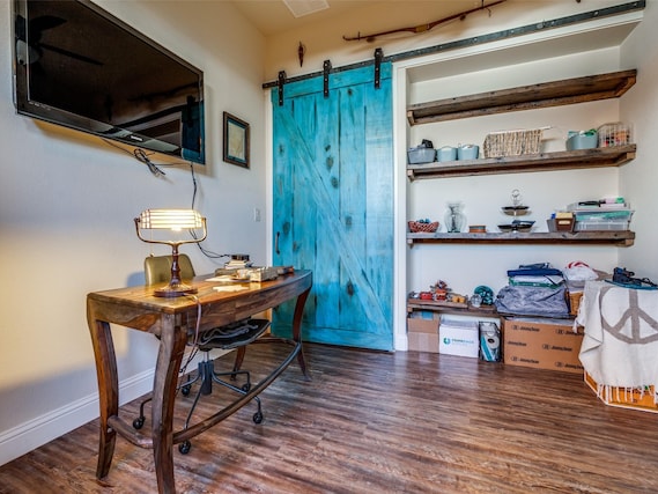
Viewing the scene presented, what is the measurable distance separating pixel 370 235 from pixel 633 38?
7.77 ft

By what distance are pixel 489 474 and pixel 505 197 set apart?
85.8 inches

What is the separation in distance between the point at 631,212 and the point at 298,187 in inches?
103

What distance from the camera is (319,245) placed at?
2.92 metres

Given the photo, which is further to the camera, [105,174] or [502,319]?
[502,319]

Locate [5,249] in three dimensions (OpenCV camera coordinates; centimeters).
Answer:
(-143, 1, 134)

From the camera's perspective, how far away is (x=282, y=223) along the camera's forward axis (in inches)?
121

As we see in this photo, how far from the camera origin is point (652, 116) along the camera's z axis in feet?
6.29

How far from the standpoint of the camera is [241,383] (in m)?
2.11

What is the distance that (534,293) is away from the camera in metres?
2.33

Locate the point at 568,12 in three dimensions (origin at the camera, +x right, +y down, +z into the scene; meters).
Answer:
(1.76, -1.73, 2.20)

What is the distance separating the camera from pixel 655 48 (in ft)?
6.23

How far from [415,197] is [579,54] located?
169 cm

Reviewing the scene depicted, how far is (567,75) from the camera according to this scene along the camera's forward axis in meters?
2.48

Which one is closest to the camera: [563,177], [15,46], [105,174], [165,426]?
[165,426]

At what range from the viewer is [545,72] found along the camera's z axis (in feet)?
8.32

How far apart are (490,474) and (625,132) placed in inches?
97.2

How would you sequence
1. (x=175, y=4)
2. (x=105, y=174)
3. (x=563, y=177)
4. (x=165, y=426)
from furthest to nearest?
(x=563, y=177) > (x=175, y=4) > (x=105, y=174) > (x=165, y=426)

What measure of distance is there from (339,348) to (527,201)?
2.12 meters

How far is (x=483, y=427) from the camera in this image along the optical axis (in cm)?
157

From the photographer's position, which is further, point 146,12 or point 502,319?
point 502,319

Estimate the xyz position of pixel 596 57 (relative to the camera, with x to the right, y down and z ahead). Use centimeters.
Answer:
(215, -153, 242)

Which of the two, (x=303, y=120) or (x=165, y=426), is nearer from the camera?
(x=165, y=426)
